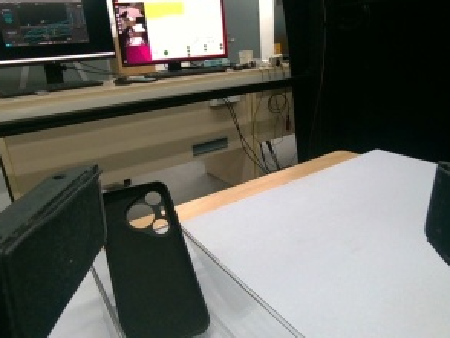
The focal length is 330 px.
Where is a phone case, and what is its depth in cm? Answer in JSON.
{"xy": [156, 289], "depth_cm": 31.8}
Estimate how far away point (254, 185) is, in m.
0.684
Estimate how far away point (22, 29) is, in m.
1.522
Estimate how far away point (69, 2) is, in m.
1.596
